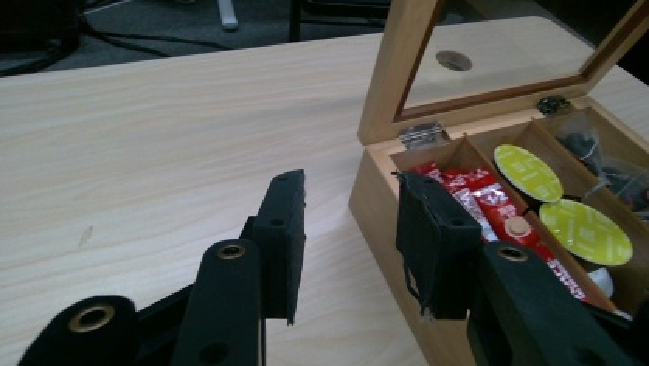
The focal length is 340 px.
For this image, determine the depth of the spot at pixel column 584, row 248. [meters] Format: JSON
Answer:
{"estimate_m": 0.200}
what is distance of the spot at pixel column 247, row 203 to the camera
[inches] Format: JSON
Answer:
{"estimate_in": 11.2}
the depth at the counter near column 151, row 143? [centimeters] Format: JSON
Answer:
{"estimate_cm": 31.1}
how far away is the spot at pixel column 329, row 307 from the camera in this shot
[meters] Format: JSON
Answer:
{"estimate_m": 0.239}
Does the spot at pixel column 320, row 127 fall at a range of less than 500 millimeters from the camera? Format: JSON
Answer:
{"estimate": true}
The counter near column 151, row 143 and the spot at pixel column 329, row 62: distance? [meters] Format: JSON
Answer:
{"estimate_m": 0.231}
